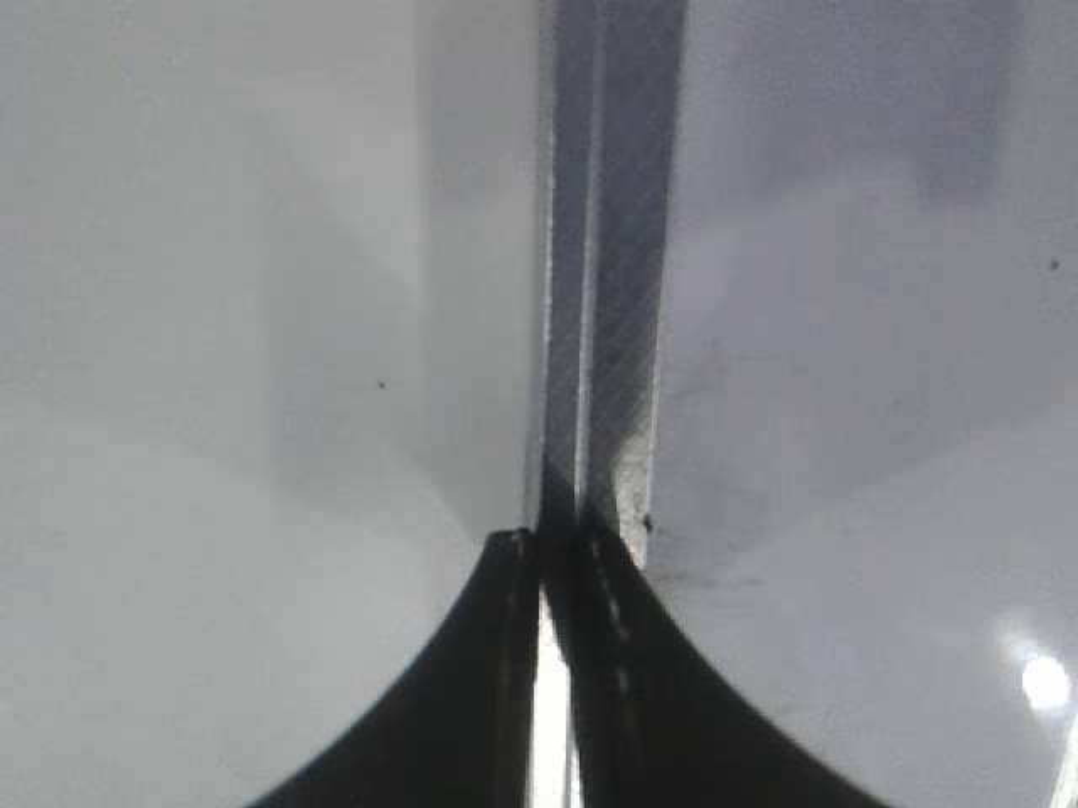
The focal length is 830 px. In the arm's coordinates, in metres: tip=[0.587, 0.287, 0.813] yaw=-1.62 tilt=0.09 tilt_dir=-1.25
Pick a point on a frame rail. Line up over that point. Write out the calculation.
Frame rail: pixel (617, 253)
Where the gripper would land: (553, 590)
Offset right in the picture ~ 0.008 m
Offset up in the picture ~ 0.051 m
Picture right, in the arm's axes = (cos(yaw), sin(yaw)) = (cos(-1.62), sin(-1.62)) = (-0.049, -0.999)
Picture up, in the arm's axes = (-sin(yaw), cos(yaw)) = (0.999, -0.049)
Move = offset right * picture right + offset up * picture up = 0.008 * (-0.049, -0.999) + 0.051 * (0.999, -0.049) = (0.051, -0.010) m
Goal = tip + move = (0.587, 0.287) + (0.051, -0.010) = (0.638, 0.277) m
Distance to move = sqrt(0.051**2 + (-0.010)**2) = 0.052 m
Lined up before moving (within 0.02 m)? 0.052 >= 0.02, so no
